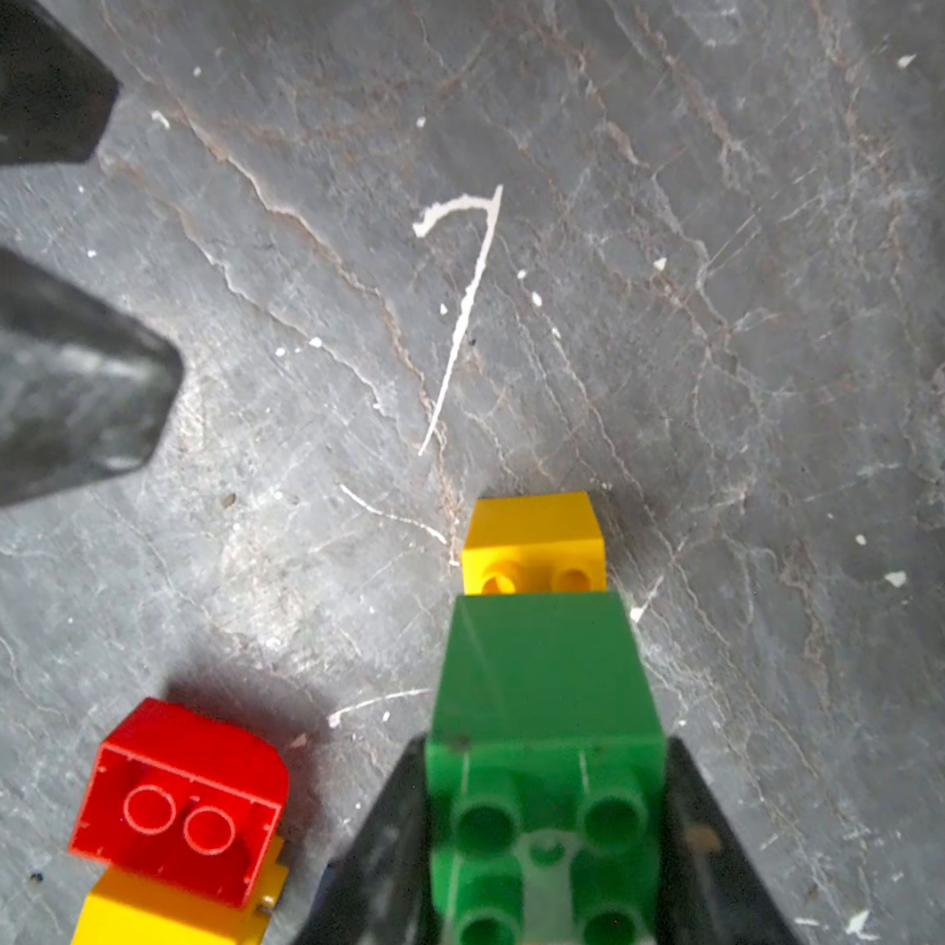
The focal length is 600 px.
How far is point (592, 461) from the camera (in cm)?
16.6
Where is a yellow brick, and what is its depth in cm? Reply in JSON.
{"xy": [534, 529], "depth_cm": 13.8}
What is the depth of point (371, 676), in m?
0.174
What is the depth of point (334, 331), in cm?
15.7
